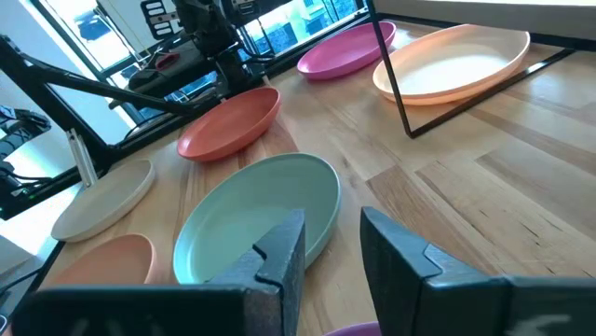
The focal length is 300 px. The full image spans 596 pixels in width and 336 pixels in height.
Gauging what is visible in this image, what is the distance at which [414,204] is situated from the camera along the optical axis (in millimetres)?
260

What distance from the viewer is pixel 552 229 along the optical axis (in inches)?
7.83

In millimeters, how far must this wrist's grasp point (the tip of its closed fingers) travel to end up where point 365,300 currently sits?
134

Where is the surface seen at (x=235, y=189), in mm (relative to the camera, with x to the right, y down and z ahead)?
(-85, 26, 379)

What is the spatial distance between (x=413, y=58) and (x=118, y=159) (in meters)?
0.675

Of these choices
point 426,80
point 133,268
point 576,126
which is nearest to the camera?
point 576,126

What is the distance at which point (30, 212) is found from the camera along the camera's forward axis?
2.351 feet

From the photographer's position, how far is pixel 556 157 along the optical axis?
0.238m

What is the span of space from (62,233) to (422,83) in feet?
1.985

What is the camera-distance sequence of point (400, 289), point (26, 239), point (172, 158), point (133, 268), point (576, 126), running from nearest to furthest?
1. point (400, 289)
2. point (576, 126)
3. point (133, 268)
4. point (172, 158)
5. point (26, 239)

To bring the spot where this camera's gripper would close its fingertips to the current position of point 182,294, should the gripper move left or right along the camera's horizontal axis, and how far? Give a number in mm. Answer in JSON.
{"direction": "left", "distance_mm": 24}

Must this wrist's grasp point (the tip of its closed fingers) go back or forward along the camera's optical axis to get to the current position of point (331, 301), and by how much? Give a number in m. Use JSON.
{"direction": "forward", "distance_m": 0.115}

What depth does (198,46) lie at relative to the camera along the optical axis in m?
0.624

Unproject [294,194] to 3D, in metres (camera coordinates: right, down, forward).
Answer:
(-0.009, 0.028, 0.333)

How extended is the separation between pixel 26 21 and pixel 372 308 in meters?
3.725

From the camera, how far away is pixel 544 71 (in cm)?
32.3

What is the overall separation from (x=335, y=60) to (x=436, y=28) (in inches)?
7.52

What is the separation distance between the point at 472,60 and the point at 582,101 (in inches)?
6.09

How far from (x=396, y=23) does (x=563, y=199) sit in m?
0.536

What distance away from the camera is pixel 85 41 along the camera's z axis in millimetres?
2930

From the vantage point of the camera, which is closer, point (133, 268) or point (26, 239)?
point (133, 268)

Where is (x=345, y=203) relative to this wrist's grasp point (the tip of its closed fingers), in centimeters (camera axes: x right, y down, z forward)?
(3.1, 1.5, 18.6)

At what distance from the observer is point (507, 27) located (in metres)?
0.397

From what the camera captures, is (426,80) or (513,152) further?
(426,80)

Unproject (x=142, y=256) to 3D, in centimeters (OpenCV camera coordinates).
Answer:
(-19.5, 10.5, 36.1)

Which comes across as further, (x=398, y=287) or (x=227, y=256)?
(x=227, y=256)

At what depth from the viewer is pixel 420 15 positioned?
0.588 metres
